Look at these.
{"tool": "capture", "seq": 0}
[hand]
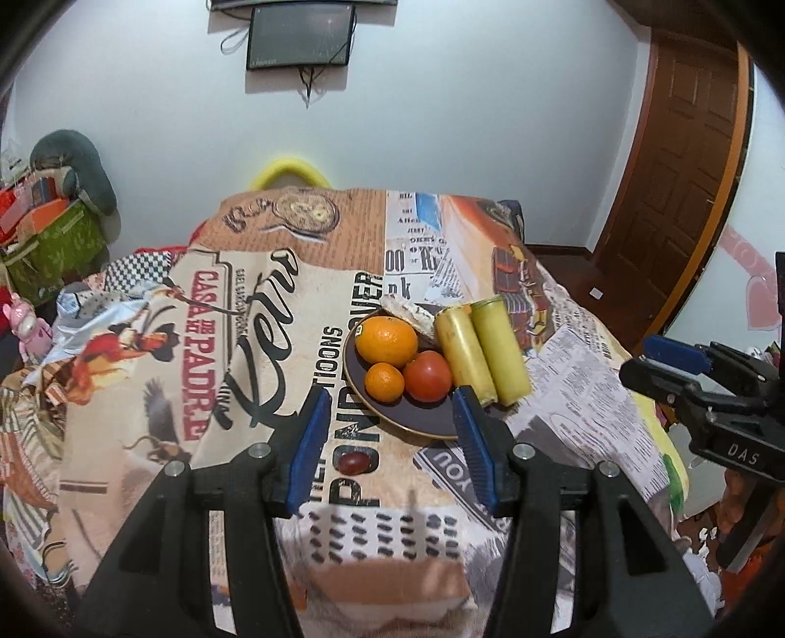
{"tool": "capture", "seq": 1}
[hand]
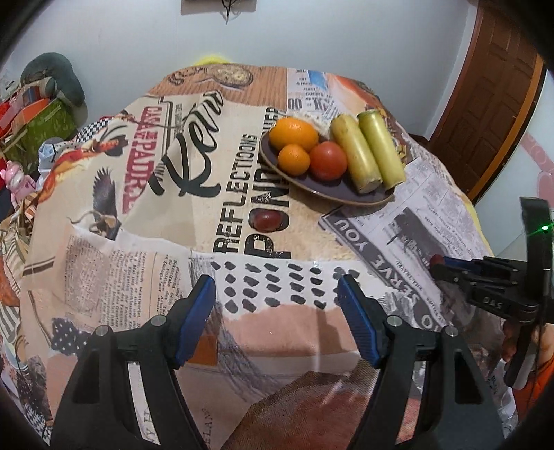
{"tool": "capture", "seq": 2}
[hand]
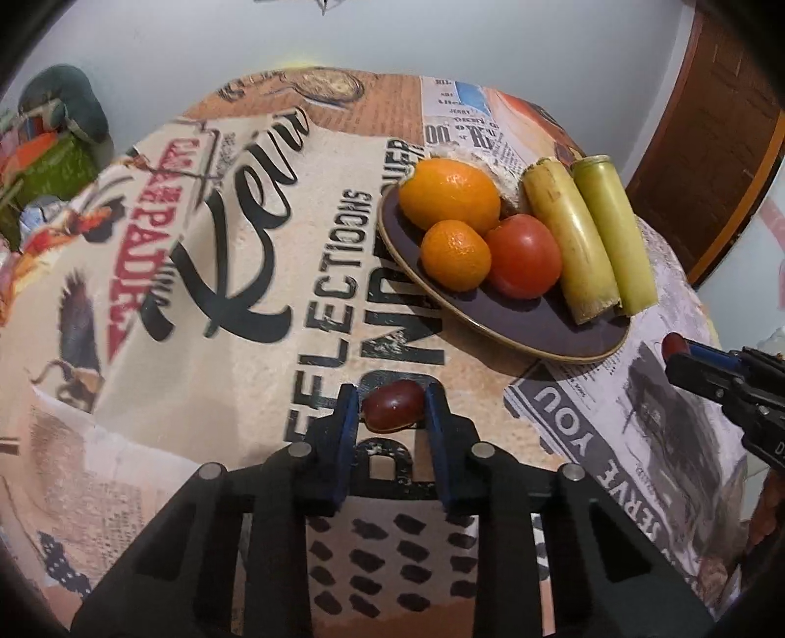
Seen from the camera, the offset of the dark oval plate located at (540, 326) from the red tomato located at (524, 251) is 16 millimeters right, 39 millimeters down and 14 millimeters forward.
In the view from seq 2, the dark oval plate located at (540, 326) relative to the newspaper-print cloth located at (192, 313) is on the right.
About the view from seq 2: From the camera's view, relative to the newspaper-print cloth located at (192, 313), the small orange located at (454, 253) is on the right.
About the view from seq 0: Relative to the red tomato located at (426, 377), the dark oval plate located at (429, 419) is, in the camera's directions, 3 millimeters right, 41 millimeters down and 2 millimeters back.
